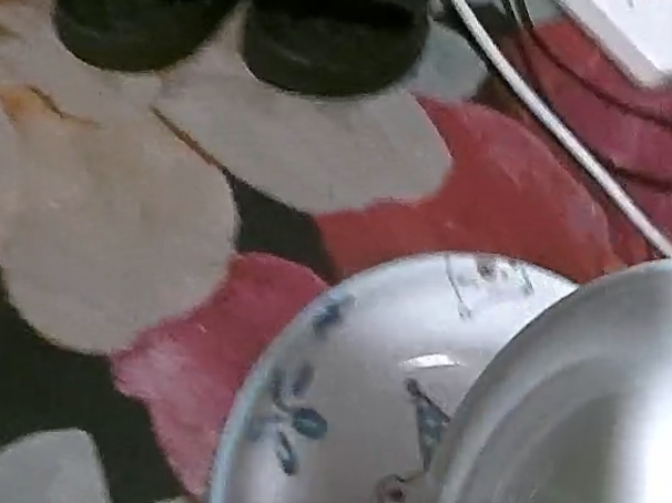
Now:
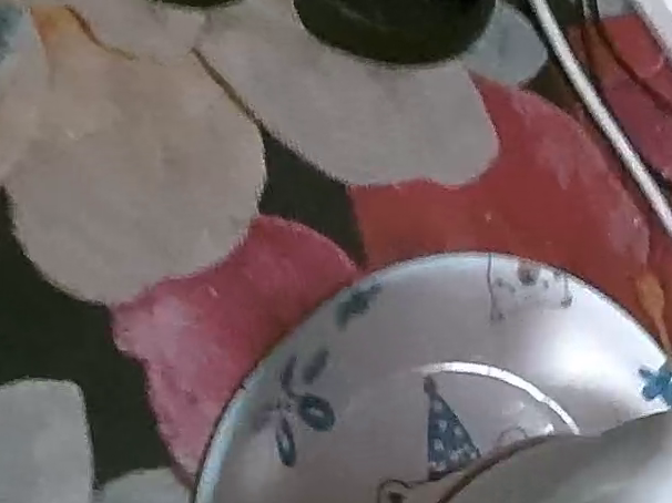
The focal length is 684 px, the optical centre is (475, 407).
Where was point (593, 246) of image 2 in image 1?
[555, 238]
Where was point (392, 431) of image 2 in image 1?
[383, 431]
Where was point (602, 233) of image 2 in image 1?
[562, 225]
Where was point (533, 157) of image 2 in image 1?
[486, 164]
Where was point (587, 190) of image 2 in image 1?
[541, 187]
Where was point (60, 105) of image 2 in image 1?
[36, 178]
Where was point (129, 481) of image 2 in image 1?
out of view
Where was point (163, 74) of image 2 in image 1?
[128, 137]
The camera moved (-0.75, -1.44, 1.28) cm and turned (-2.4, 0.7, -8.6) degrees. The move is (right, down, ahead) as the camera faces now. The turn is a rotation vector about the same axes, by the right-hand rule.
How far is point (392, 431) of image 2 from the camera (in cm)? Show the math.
In image 1: (383, 431)
Lens distortion: small
Corrected for the turn = (383, 431) rotated by (2.4, -0.7, 8.6) degrees = (374, 388)
Disparity in y = 388 − 431 = -43 px
Pixels from centre = 388 − 407 = -19 px
Depth = (focal length × move down − pixels from centre × move ahead) / disparity = (684 × (-1.44) − (-19) × 1.28) / (-43) = (-984.96 − (-24.32)) / (-43) = -960.64 / (-43) = 22.3 cm
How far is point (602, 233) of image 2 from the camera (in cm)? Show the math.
In image 1: (562, 225)
Lens distortion: too large to triangulate
Estimated depth ≈ 31.7 cm
